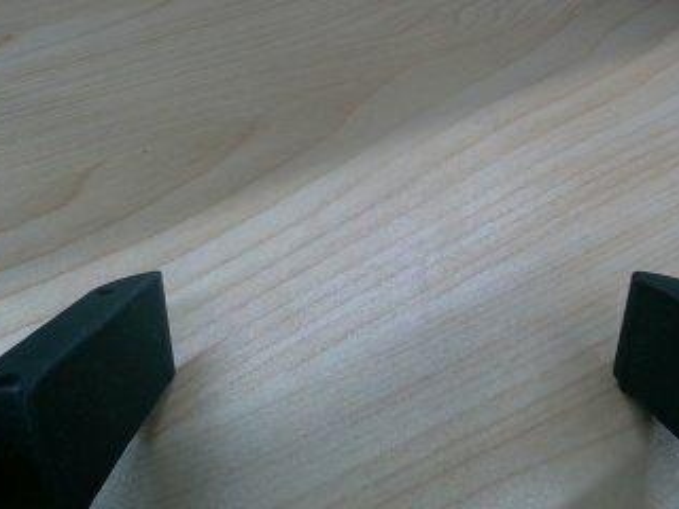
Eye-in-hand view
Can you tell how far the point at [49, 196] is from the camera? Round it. ~7 inches
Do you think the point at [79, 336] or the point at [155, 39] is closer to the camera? the point at [79, 336]
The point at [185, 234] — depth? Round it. ~6 inches
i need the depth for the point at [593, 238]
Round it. ~6 inches
